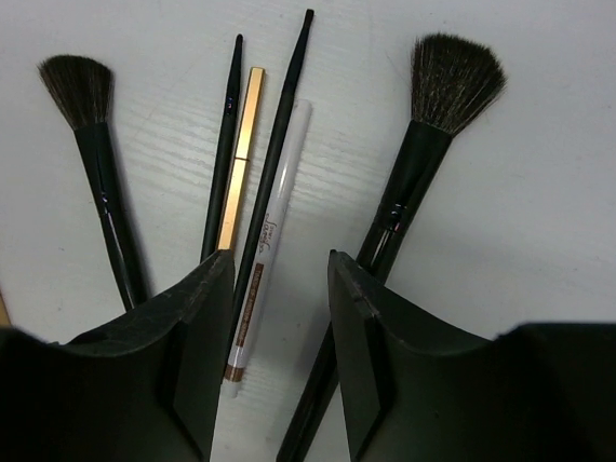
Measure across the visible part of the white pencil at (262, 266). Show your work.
Physical span ≈ 12.8 cm
Opposite edges: (230, 395), (304, 101)
Apparent span = √((304 - 230)² + (395 - 101)²) = 303 px
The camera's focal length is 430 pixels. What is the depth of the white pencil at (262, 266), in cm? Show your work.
Depth = focal length · physical span / apparent span = 430 · 12.8 / 303 = 18.2 cm
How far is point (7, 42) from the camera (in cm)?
19.2
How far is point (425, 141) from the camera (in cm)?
16.9
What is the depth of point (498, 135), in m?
0.176
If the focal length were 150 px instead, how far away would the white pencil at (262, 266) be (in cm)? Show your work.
Depth = focal length · physical span / apparent span = 150 · 12.8 / 303 = 6.3 cm
